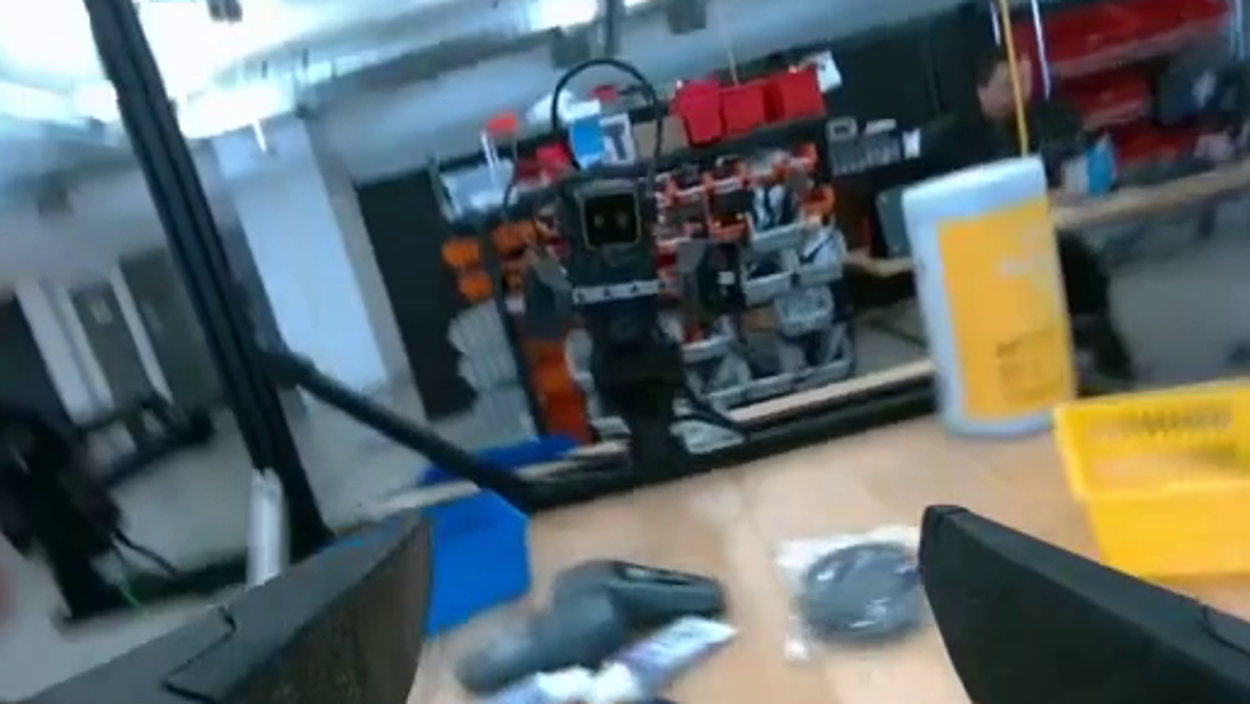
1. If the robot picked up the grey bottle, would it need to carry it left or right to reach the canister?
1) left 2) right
2
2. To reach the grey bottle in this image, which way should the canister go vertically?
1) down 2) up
1
